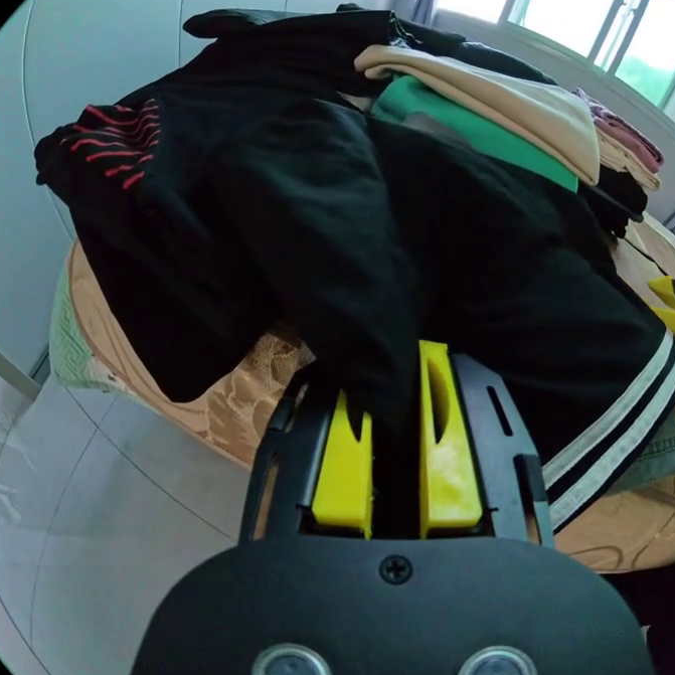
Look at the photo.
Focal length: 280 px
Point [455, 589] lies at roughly 3.6 centimetres from the camera.
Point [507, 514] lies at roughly 5.1 centimetres from the camera.
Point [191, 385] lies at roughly 15.5 centimetres from the camera.
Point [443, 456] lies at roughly 6.9 centimetres from the camera.
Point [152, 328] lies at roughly 12.8 centimetres from the camera.
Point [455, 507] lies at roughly 5.7 centimetres from the camera.
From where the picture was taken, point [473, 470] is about 6.4 centimetres away.
